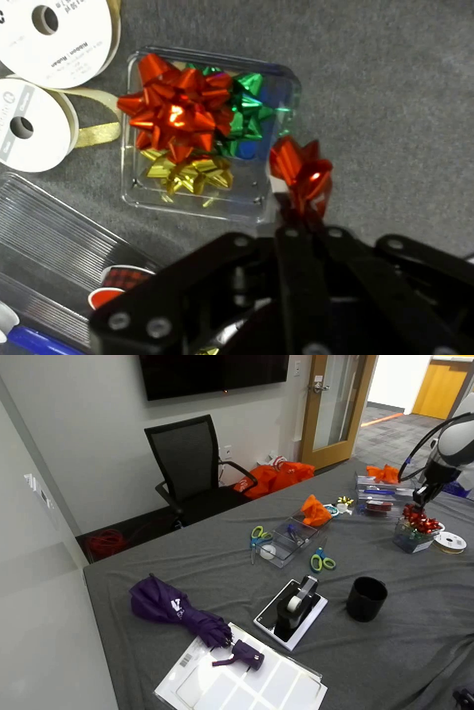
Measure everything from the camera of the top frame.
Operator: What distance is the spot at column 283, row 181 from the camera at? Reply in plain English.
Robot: Depth: 16.4 cm.
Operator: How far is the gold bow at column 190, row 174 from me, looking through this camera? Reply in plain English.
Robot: Estimated at 23.1 cm.
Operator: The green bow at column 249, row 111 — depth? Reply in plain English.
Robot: Roughly 23.0 cm.
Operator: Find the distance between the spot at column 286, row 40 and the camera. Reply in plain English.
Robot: It's about 28.5 cm away.
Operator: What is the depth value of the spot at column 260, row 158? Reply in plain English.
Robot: The spot at column 260, row 158 sits about 23.9 cm away.
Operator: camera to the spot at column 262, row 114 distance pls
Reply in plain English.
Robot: Maybe 23.4 cm.
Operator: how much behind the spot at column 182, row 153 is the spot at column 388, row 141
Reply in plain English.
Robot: Looks like 10.2 cm.
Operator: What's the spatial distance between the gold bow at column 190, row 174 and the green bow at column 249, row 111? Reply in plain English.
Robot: roughly 5.5 cm
